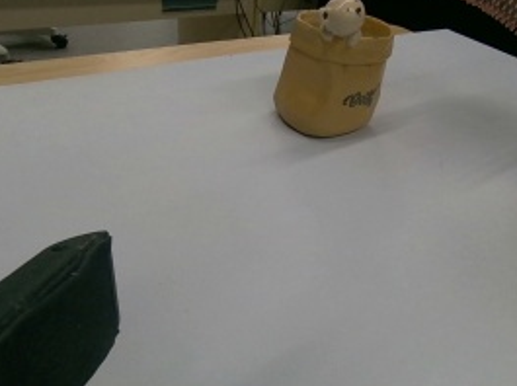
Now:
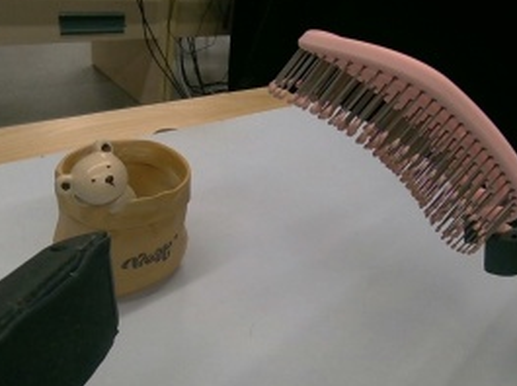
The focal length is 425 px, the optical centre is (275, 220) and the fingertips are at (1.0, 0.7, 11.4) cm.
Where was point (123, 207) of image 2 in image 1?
[357, 42]
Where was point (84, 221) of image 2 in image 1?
[324, 56]
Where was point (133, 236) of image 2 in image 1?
[355, 74]
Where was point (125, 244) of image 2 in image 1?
[349, 81]
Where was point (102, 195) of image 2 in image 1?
[349, 26]
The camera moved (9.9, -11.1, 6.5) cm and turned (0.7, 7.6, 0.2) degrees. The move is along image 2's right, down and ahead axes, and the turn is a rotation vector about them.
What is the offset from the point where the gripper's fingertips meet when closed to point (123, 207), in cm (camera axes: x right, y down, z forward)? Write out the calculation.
In image 1: (357, 42)
Lens distortion: small
Without the rotation = (357, 42) rotated by (-0.7, -7.6, -0.2) degrees = (299, 51)
Shift in x = 299 - 123 = 176 px
Pixels from centre = 299 - 275 = 24 px
Depth = (focal length · move right - pixels from centre · move ahead) / shift = (425 · 9.9 - 24 · 6.5) / 176 = (4207.5 - 156) / 176 = 4051.5 / 176 = 23.0 cm
Right of the camera = (x - centre x) · depth / focal length = (123 - 275) · 23.0 / 425 = -8.2 cm
Down from the camera = (y - centre y) · depth / focal length = (207 - 220) · 23.0 / 425 = -0.7 cm
Offset = (right, down, depth) - fingertips = (-8.2, -0.7, 23.0) - (1.0, 0.7, 11.4) = (-9.2, -1.4, 11.6) cm
Between the fingers? no
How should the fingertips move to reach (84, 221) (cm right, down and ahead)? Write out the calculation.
In image 1: (324, 56)
Lens distortion: small
Without the rotation = (324, 56) rotated by (-0.7, -7.6, -0.2) degrees = (267, 63)
Shift in x = 267 - 84 = 183 px
Pixels from centre = 267 - 275 = -8 px
Depth = (focal length · move right - pixels from centre · move ahead) / shift = (425 · 9.9 - (-8) · 6.5) / 183 = (4207.5 - (-52)) / 183 = 4259.5 / 183 = 23.3 cm
Right of the camera = (x - centre x) · depth / focal length = (84 - 275) · 23.3 / 425 = -10.5 cm
Down from the camera = (y - centre y) · depth / focal length = (221 - 220) · 23.3 / 425 = 0.1 cm
Offset = (right, down, depth) - fingertips = (-10.5, 0.1, 23.3) - (1.0, 0.7, 11.4) = (-11.5, -0.6, 11.9) cm
Between the fingers? no
